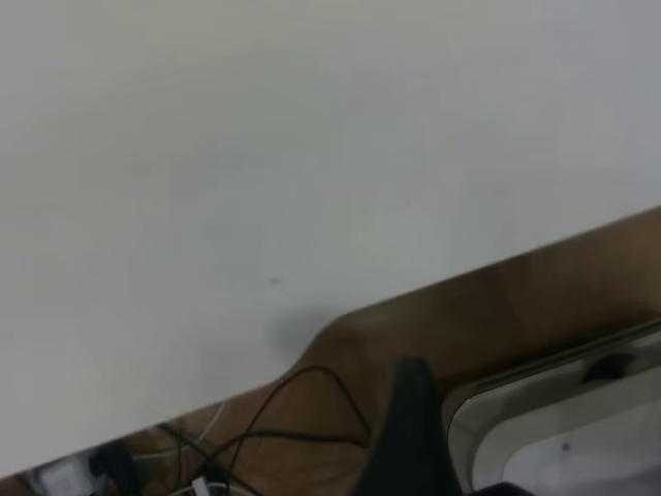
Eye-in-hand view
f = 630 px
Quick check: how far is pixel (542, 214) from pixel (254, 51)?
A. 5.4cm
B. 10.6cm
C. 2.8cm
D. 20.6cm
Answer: D
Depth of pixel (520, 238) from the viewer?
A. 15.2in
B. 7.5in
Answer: A
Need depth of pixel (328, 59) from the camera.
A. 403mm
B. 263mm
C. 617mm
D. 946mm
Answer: A
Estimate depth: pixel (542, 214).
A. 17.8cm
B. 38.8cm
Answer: B
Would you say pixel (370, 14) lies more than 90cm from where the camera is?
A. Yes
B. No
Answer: B
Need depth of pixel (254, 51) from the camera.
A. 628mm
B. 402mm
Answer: B
